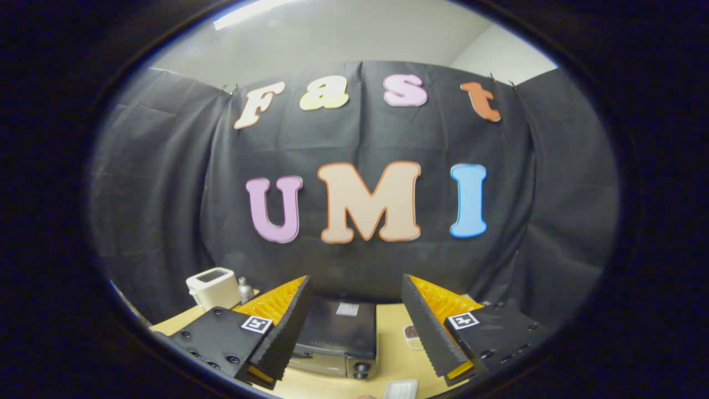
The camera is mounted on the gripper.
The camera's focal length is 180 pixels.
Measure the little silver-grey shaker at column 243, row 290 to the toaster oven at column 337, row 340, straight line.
40.9 cm.
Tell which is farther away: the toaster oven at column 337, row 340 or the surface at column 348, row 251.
The surface at column 348, row 251.
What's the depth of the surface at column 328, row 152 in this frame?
63.9 cm.
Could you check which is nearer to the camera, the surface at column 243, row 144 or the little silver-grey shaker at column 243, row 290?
The little silver-grey shaker at column 243, row 290.
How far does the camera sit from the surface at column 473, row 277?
61.3 cm.
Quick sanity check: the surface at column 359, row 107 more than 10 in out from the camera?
Yes.
